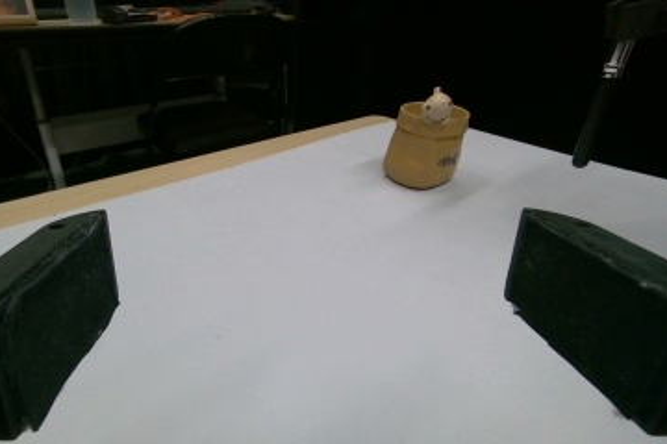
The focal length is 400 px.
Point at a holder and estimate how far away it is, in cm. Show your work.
Pixel: (427, 147)
Endpoints: (394, 136), (458, 153)
Size in pixels = sqrt((458 - 394)**2 + (153 - 136)**2) = 66 px
Real size ~ 7.1 cm
Depth = focal length * real size / size in pixels = 400 * 7.1 / 66 = 43.0 cm
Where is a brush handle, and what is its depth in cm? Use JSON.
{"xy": [595, 119], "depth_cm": 31.5}
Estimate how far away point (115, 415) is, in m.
0.206
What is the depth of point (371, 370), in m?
0.235
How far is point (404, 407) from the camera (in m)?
0.214
